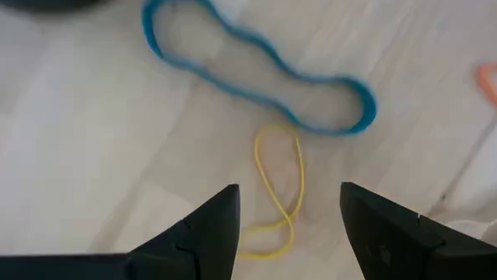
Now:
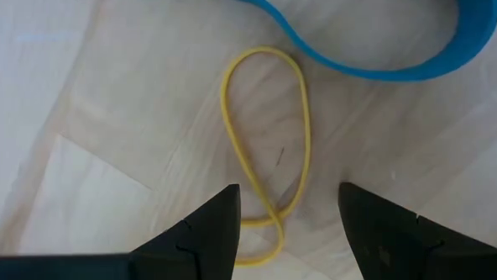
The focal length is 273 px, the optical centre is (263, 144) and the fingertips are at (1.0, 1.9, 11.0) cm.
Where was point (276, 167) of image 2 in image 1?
[285, 187]
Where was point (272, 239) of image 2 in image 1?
[285, 235]
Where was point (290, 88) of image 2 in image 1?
[291, 145]
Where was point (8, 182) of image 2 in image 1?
[106, 213]
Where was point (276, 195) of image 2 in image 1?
[286, 204]
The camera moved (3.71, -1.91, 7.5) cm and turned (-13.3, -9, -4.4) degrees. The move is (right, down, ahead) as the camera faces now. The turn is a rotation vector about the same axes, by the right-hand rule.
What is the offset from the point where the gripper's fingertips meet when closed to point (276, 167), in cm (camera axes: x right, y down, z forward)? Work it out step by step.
In image 1: (285, 187)
Lens distortion: small
Without the rotation = (285, 187) rotated by (13.3, 9, 4.4) degrees = (328, 127)
Shift in x = 328 − 276 = 52 px
Pixels from centre = 328 − 263 = 65 px
Depth = (focal length × move right − pixels from centre × move ahead) ÷ shift = (273 × 3.71 − 65 × 7.5) ÷ 52 = (1012.83 − 487.5) ÷ 52 = 525.33 ÷ 52 = 10.1 cm
Right of the camera = (x − centre x) × depth ÷ focal length = (276 − 263) × 10.1 ÷ 273 = 0.5 cm
Down from the camera = (y − centre y) × depth ÷ focal length = (167 − 144) × 10.1 ÷ 273 = 0.9 cm
From the fingertips = (right, down, depth) − fingertips = (0.5, 0.9, 10.1) − (1.0, 1.9, 11.0) = (-0.5, -1.0, -0.9) cm
Is that point where the fingertips would close? maybe
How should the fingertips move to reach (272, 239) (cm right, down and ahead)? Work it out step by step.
In image 1: (285, 235)
Lens distortion: small
Without the rotation = (285, 235) rotated by (13.3, 9, 4.4) degrees = (322, 173)
Shift in y = 173 − 239 = -66 px
Pixels from centre = 173 − 144 = 29 px
Depth = (focal length × move down − pixels from centre × move ahead) ÷ shift = (273 × (-1.91) − 29 × 7.5) ÷ (-66) = (-521.43 − 217.5) ÷ (-66) = -738.93 ÷ (-66) = 11.2 cm
Right of the camera = (x − centre x) × depth ÷ focal length = (272 − 263) × 11.2 ÷ 273 = 0.4 cm
Down from the camera = (y − centre y) × depth ÷ focal length = (239 − 144) × 11.2 ÷ 273 = 3.9 cm
From the fingertips = (right, down, depth) − fingertips = (0.4, 3.9, 11.2) − (1.0, 1.9, 11.0) = (-0.6, 2.0, 0.2) cm
Is that point where the fingertips would close? no
